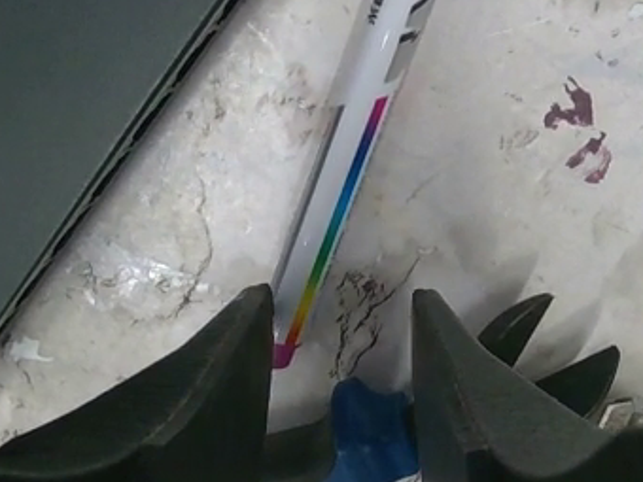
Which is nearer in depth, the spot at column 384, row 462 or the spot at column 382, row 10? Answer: the spot at column 382, row 10
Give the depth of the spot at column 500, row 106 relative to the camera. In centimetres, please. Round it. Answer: 15cm
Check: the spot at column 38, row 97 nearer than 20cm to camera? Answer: yep
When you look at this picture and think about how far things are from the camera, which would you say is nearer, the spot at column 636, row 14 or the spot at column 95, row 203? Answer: the spot at column 636, row 14
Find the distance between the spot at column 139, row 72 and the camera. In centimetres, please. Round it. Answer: 13cm
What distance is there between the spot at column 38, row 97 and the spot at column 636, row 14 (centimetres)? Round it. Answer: 11cm
